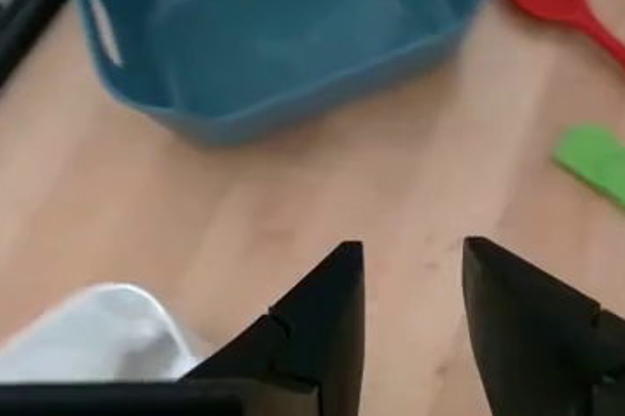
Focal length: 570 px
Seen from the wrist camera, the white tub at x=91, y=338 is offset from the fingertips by 0.116 m left.
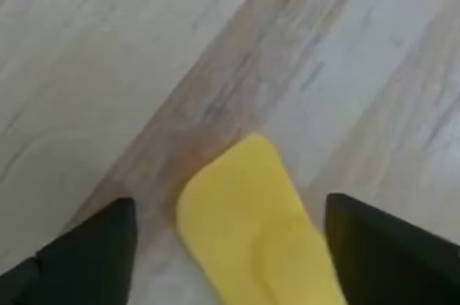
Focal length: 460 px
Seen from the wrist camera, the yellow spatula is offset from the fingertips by 0.008 m right.
